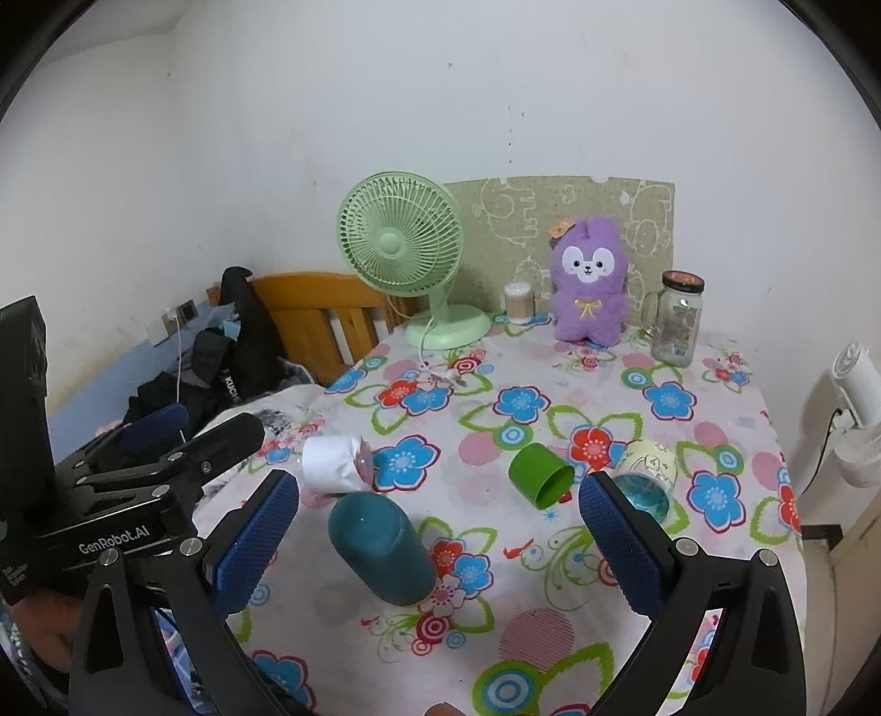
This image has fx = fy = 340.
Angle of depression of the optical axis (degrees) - 29°
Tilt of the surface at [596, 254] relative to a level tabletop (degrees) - 49°
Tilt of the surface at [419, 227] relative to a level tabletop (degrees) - 88°
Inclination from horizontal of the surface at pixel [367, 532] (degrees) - 3°
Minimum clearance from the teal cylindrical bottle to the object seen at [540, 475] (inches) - 4.4 inches
